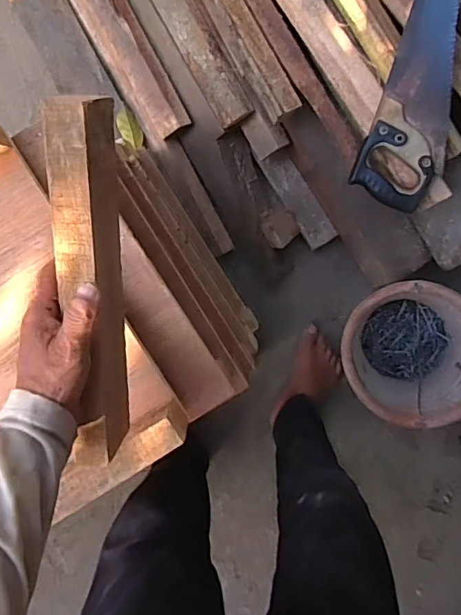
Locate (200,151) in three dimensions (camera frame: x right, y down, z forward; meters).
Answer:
(-0.059, -0.311, 0.974)

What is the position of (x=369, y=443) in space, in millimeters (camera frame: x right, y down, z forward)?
(293, 277, 1144)

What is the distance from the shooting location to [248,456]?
1167 millimetres

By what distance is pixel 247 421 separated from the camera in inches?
45.57

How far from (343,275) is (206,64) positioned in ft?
1.657

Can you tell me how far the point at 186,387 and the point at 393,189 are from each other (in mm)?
435

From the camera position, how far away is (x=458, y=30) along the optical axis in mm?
743

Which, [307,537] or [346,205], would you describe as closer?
[307,537]

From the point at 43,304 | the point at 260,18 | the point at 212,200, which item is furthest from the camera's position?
the point at 212,200

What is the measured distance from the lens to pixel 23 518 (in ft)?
1.292

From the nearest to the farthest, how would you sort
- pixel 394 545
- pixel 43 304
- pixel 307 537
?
pixel 43 304 < pixel 307 537 < pixel 394 545

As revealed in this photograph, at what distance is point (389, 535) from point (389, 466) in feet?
0.472

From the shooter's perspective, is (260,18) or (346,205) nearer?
(260,18)

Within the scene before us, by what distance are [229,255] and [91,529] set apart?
0.694m

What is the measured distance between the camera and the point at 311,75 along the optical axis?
2.628 feet

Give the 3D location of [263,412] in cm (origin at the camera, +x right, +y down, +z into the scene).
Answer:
(6.9, 21.6, 114.5)

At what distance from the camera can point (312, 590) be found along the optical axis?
2.018 ft

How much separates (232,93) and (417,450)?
2.719ft

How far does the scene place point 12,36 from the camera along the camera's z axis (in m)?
1.028

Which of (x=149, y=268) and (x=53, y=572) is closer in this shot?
(x=149, y=268)

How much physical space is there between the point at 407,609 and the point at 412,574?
8.0 cm

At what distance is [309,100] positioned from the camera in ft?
2.667

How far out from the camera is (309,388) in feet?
3.651
